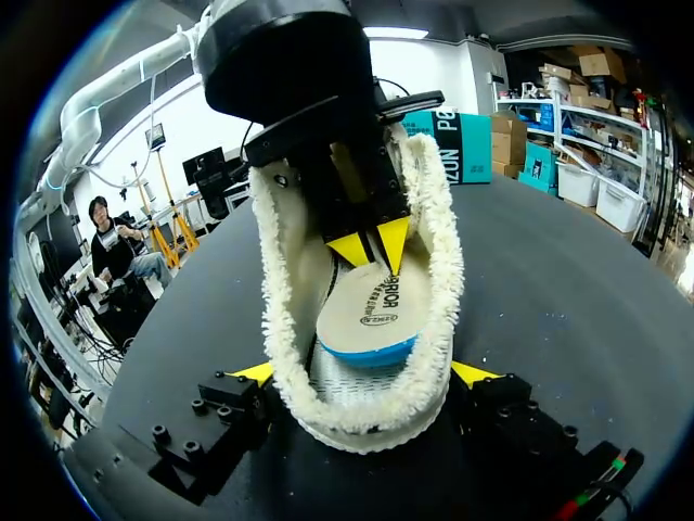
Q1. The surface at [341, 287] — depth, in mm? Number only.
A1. 127

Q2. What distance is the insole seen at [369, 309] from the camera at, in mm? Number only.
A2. 106

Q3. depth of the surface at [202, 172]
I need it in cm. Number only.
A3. 211.6

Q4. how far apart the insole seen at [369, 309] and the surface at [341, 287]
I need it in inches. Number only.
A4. 1.1

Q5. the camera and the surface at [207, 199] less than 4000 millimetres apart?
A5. Yes.

